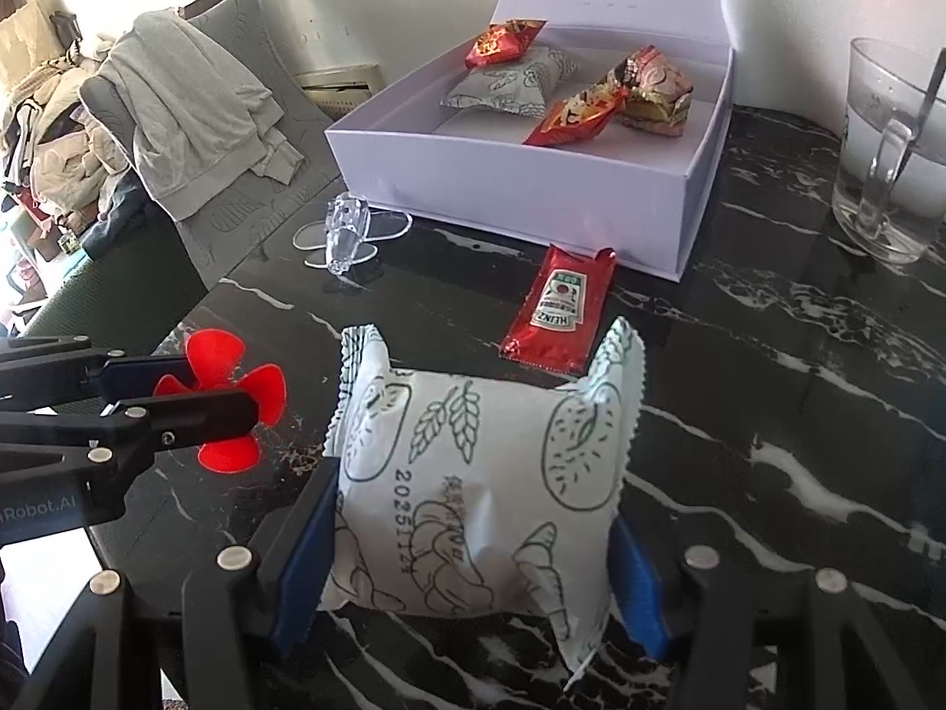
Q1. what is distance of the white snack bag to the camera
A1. It's roughly 88 millimetres from the lens.

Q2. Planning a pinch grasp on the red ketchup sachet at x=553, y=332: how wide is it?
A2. It measures about 36 millimetres.

